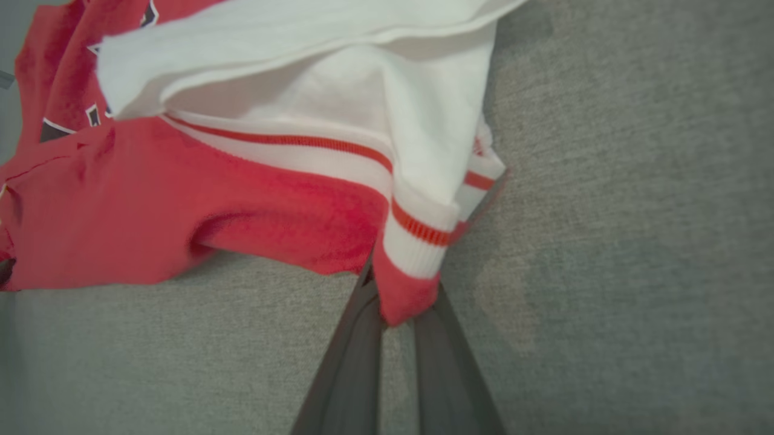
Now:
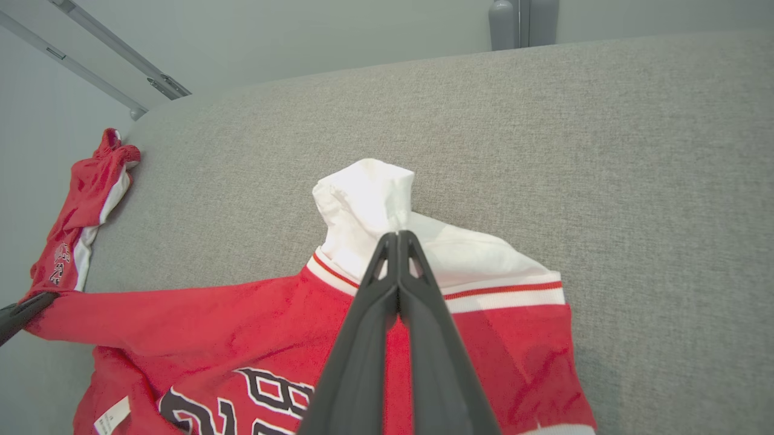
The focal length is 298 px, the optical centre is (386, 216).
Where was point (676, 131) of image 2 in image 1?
out of view
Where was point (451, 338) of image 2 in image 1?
on the gripper
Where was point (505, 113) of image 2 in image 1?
out of view
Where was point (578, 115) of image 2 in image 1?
out of view
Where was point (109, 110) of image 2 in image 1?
out of view
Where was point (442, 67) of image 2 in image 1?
out of view
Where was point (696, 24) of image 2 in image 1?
out of view
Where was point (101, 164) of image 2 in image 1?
out of view
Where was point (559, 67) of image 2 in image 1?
out of view
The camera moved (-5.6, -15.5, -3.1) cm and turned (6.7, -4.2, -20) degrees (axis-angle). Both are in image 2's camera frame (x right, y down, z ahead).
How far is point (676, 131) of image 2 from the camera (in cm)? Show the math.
In image 1: out of view, so can't triangulate
Estimated depth: about 18.7 cm
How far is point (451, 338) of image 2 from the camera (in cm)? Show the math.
In image 1: it moves with the camera, so can't triangulate
Estimated depth: about 6.5 cm
